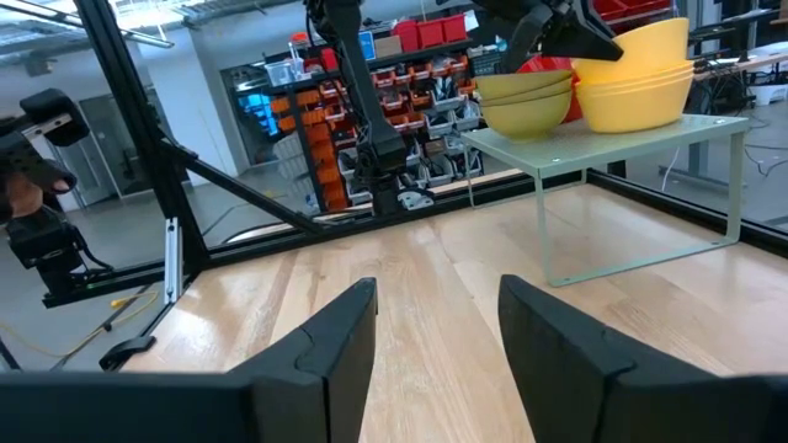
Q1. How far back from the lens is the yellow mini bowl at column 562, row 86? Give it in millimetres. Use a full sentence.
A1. The distance from the camera to the yellow mini bowl at column 562, row 86 is 458 millimetres.

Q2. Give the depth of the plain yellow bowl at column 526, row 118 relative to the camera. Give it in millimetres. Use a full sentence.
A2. The depth of the plain yellow bowl at column 526, row 118 is 474 millimetres.

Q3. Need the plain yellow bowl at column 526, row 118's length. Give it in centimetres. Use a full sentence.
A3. The span of the plain yellow bowl at column 526, row 118 along its longest direction is 9.3 centimetres.

